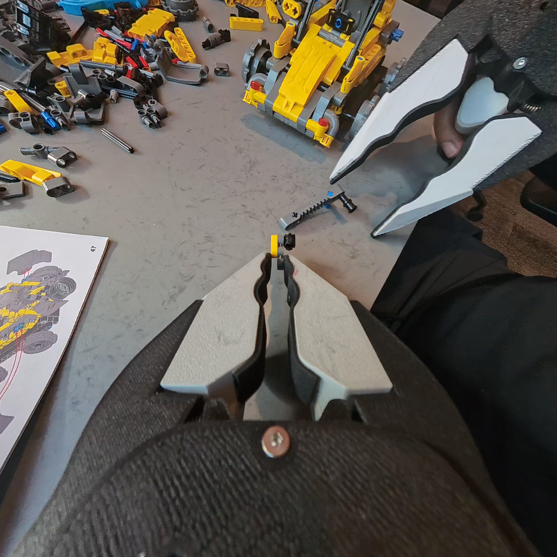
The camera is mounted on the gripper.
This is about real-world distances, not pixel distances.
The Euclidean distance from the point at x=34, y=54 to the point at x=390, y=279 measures 40.2 cm.
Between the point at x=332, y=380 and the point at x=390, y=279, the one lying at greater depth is the point at x=390, y=279.
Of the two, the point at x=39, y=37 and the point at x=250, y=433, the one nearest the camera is the point at x=250, y=433.
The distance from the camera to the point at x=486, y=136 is 14.1 cm.
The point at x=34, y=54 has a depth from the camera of 20.4 cm.
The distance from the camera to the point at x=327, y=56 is 18.4 cm.
